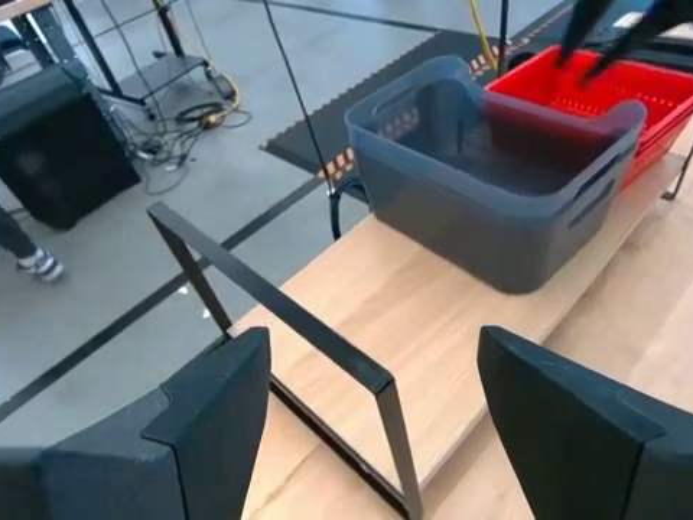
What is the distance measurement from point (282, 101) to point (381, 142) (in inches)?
106.94

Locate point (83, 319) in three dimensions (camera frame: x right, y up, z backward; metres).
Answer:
(-1.061, -0.241, -1.835)

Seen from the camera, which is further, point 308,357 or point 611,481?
point 308,357

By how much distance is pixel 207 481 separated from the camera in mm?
65

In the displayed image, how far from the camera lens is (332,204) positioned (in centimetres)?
158.2

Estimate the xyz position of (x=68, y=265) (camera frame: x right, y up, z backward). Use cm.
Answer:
(-128.5, -2.3, -210.6)

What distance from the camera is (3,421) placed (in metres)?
1.55

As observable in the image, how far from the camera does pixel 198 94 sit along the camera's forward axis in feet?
10.28

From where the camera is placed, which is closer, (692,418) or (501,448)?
(692,418)

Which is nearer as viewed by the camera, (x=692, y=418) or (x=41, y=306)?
(x=692, y=418)

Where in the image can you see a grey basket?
(490, 172)

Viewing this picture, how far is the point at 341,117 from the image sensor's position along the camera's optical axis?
2.58m

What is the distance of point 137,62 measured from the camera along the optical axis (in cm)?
351.5

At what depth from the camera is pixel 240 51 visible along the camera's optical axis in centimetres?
361.0

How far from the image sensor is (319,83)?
2953 mm

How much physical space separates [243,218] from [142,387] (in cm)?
86.3

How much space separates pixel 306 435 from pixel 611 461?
1.093 feet

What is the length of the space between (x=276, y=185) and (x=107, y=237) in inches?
33.54
